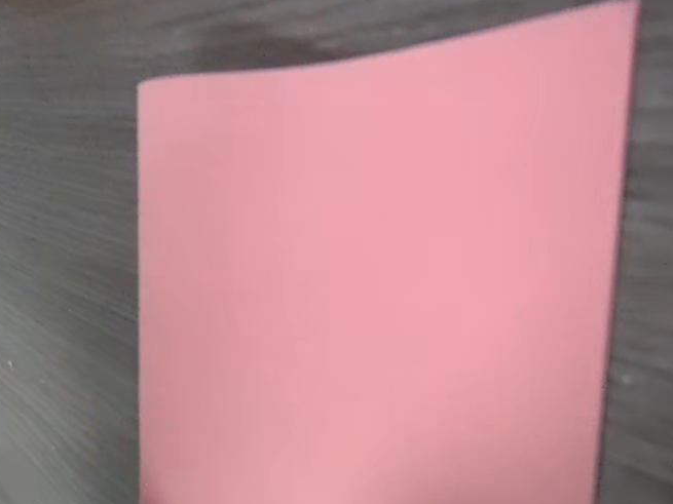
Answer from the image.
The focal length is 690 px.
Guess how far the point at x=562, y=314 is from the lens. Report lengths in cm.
Roughly 8.5 cm.
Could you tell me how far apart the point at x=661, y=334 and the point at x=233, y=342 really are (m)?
Just about 0.080 m.
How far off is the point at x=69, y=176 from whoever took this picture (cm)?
Roughly 20.5 cm.
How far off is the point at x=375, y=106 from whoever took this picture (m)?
Estimated at 0.108 m.
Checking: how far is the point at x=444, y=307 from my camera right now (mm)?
Roughly 98 mm.
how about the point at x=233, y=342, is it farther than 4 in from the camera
Yes
